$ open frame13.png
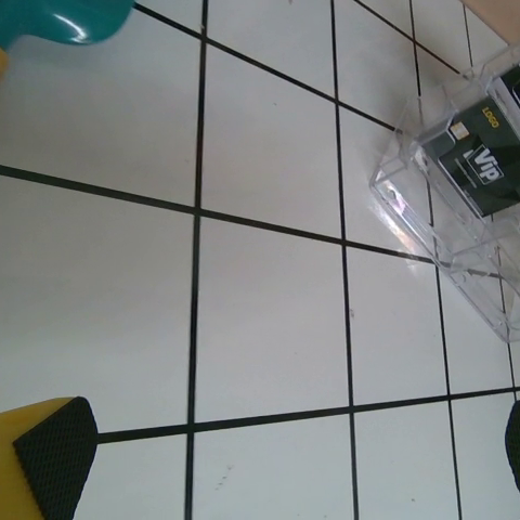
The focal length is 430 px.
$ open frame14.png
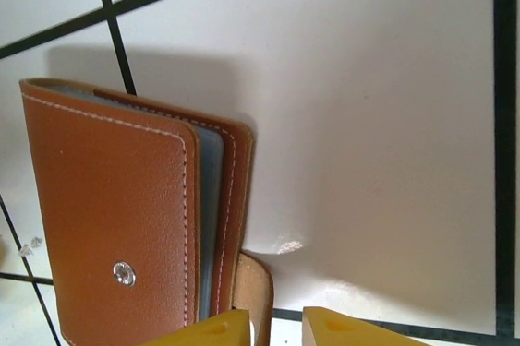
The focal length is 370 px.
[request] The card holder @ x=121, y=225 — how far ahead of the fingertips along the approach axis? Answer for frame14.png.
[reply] Approximately 0.9 in.
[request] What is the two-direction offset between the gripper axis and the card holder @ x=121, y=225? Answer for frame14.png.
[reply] That's 1.8 in to the left and 0.6 in up.
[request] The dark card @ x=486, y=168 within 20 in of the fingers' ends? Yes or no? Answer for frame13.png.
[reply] yes
